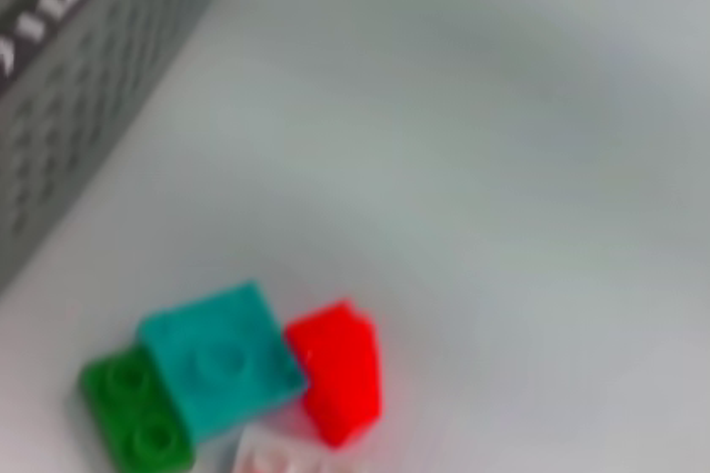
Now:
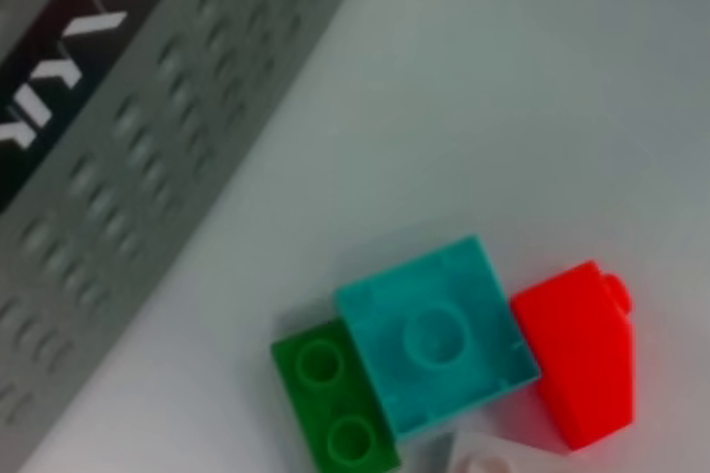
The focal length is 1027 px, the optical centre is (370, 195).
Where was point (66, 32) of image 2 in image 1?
[17, 24]
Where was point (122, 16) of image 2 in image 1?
[43, 28]
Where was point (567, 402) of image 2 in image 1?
[329, 404]
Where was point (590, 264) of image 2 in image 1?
[345, 300]
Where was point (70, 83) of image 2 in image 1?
[6, 66]
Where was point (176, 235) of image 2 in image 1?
[12, 262]
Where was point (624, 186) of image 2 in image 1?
[363, 257]
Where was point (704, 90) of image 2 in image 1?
[417, 192]
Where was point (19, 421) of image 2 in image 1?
out of view
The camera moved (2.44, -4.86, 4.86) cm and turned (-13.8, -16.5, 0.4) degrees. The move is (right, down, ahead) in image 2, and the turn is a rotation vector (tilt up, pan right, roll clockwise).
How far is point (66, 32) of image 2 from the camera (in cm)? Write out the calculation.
Match in image 1: (17, 24)
Lens distortion: small
Corrected for the turn = (17, 24) rotated by (13.8, 16.5, -0.4) degrees = (312, -228)
Disparity in y = -228 − 32 = -260 px
Pixels from centre = -228 − 195 = -423 px
Depth = (focal length × move down − pixels from centre × move ahead) / disparity = (1027 × (-4.86) − (-423) × 4.86) / (-260) = (-4991.22 − (-2055.78)) / (-260) = -2935.44 / (-260) = 11.3 cm
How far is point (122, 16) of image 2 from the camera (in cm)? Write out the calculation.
Match in image 1: (43, 28)
Lens distortion: small
Corrected for the turn = (43, 28) rotated by (13.8, 16.5, -0.4) degrees = (337, -226)
Disparity in y = -226 − 16 = -242 px
Pixels from centre = -226 − 195 = -421 px
Depth = (focal length × move down − pixels from centre × move ahead) / disparity = (1027 × (-4.86) − (-421) × 4.86) / (-242) = (-4991.22 − (-2046.06)) / (-242) = -2945.16 / (-242) = 12.2 cm
